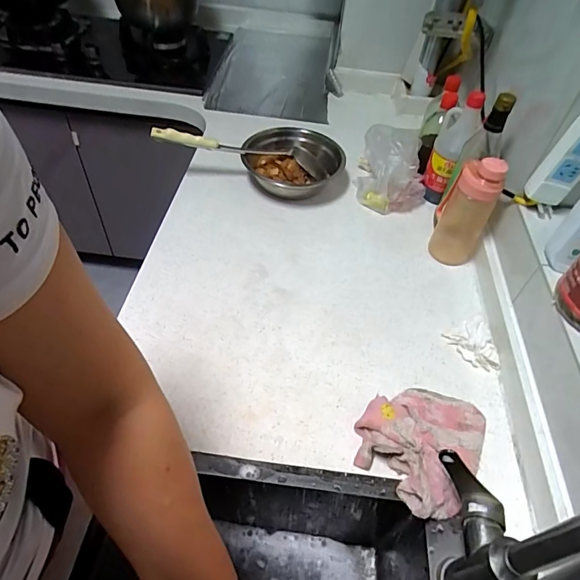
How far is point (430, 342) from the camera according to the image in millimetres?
674

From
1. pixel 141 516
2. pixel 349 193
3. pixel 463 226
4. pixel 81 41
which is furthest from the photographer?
pixel 81 41

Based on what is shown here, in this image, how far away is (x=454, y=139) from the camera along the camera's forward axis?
91.8cm

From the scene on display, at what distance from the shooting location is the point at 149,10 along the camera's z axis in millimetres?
1251

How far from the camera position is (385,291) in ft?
2.40

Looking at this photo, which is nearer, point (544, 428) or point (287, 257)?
point (544, 428)

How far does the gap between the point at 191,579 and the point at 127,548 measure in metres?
0.06

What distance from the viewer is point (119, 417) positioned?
0.31 metres

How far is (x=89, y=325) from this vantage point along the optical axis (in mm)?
287

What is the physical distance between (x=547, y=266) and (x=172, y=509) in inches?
22.69

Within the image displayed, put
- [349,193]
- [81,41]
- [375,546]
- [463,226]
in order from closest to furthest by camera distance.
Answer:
[375,546]
[463,226]
[349,193]
[81,41]

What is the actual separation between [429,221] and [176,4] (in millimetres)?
987

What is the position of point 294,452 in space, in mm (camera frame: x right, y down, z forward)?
(5, 205, 536)

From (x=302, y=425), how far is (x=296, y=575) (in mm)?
251

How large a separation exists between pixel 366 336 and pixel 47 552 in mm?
468

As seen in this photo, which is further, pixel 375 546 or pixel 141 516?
pixel 375 546

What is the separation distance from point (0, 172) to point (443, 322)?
2.090ft

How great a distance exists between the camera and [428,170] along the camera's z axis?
91.9 cm

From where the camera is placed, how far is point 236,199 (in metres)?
0.86

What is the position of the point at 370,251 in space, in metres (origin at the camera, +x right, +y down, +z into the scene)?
(0.152, -0.073, 0.800)

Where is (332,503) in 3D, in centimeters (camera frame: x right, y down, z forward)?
(5.5, 27.9, 55.5)

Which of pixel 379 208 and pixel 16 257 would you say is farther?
pixel 379 208

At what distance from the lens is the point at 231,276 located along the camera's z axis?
0.71 m
